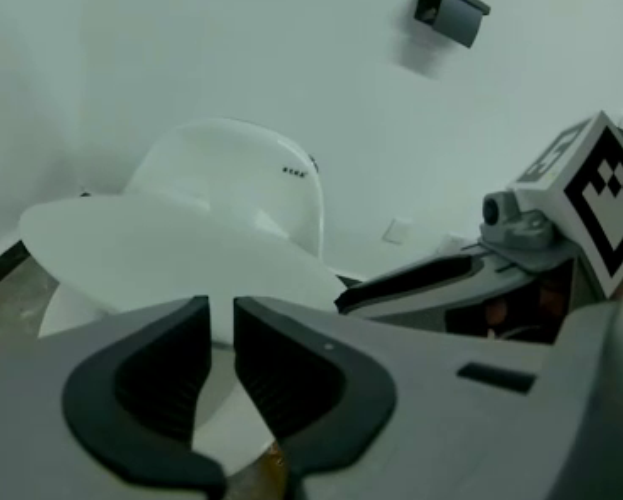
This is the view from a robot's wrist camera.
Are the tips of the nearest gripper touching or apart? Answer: They are slightly apart, with a narrow gap between them.
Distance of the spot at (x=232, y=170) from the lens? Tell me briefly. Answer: 48 cm from the camera.
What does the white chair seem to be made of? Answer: It seems to be made of smooth plastic.
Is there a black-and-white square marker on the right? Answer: Yes, there is.
